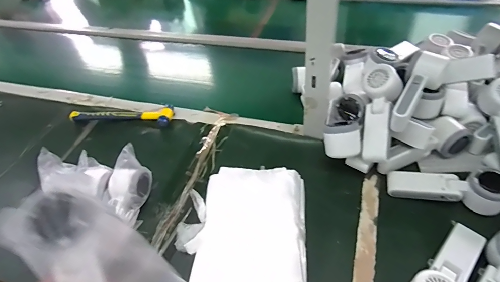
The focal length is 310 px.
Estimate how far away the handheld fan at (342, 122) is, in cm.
55.1
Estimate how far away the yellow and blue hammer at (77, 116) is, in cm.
72.3
